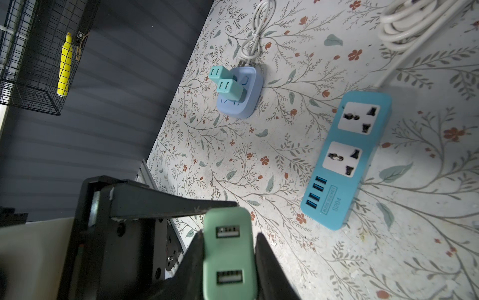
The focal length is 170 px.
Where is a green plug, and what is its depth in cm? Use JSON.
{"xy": [227, 261], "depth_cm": 7.8}
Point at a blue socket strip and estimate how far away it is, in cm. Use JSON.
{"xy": [347, 160], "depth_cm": 19.9}
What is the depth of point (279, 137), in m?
0.299
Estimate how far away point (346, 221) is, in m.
0.212
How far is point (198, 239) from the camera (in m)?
0.083
